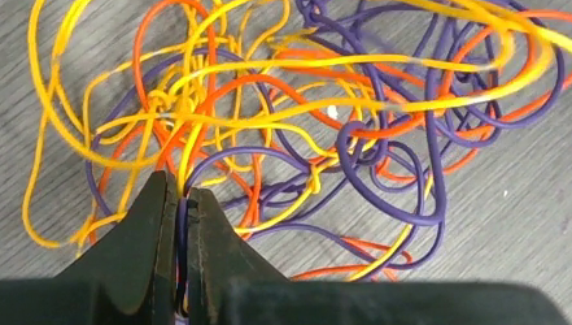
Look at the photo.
### depth from camera for the surface at <406, 33>
[1] 22 centimeters
[2] 12 centimeters
[1] 22 centimeters

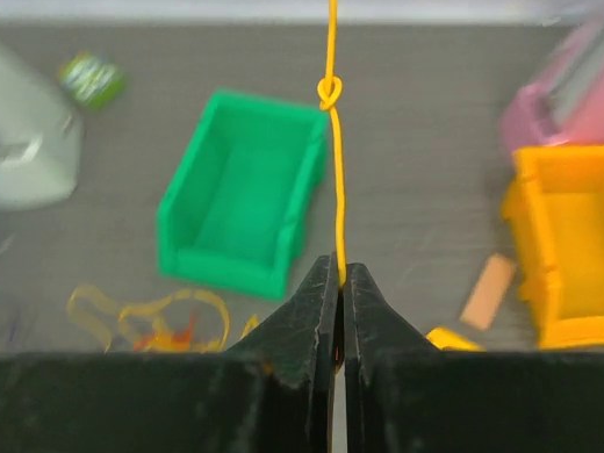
### depth from camera for the surface at <439, 332>
[1] 21 centimeters
[2] 99 centimeters
[3] 9 centimeters
[4] 45 centimeters
[4] 45 centimeters

